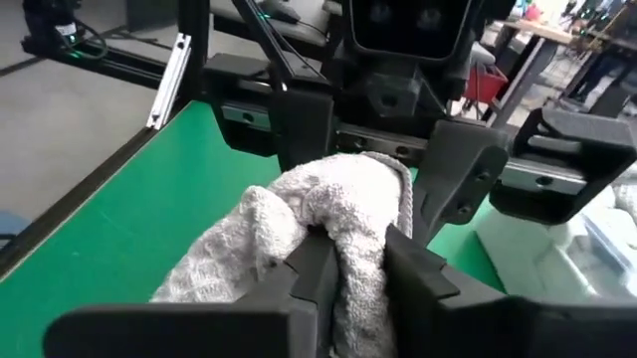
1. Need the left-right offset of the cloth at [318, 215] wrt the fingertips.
Left: 0.5 in
